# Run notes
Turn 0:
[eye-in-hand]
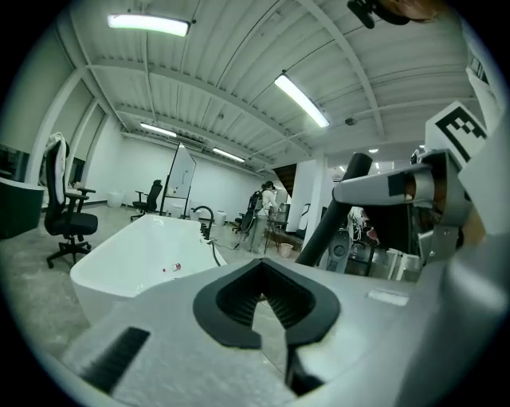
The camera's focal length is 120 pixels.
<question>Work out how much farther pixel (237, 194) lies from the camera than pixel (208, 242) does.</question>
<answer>4.44 meters</answer>
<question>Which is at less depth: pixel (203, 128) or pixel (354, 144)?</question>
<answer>Pixel (354, 144)</answer>
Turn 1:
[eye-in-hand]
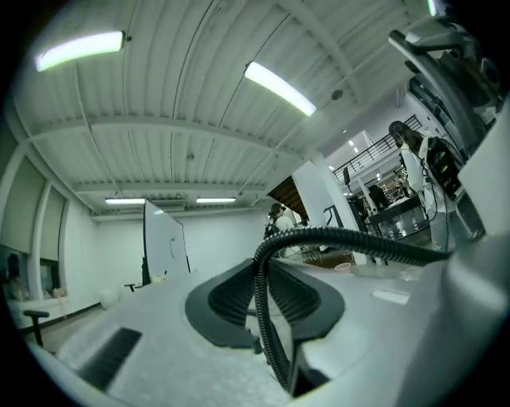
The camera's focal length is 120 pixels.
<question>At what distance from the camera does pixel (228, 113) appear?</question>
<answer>1.55 meters</answer>
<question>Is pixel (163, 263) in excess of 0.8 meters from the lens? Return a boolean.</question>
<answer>True</answer>
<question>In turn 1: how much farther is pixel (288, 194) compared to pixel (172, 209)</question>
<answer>1.19 meters</answer>
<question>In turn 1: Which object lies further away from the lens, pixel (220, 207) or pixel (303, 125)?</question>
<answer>Pixel (220, 207)</answer>
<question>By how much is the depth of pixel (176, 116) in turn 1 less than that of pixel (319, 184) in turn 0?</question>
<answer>1.46 meters</answer>
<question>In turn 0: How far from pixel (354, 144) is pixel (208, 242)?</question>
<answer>3.22 meters</answer>
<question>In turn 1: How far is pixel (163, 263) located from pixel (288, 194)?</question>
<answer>3.99 meters</answer>
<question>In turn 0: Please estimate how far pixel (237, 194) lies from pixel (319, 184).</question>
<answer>3.57 meters</answer>
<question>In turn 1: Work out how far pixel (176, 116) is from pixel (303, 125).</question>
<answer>2.21 meters</answer>
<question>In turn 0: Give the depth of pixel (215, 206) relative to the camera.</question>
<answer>4.84 meters</answer>
